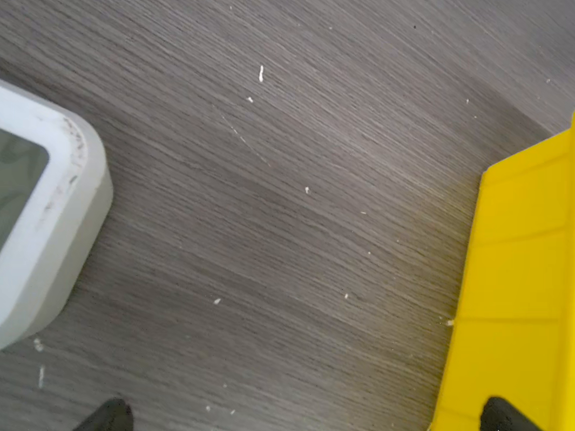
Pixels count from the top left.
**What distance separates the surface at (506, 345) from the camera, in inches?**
Roughly 6.9 in.

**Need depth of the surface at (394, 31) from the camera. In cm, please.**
25.3 cm.

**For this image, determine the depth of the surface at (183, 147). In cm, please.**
I'd estimate 17.4 cm.

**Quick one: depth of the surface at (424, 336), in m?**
Around 0.201 m.

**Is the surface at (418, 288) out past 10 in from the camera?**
no

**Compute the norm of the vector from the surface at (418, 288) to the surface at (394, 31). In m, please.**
0.165 m

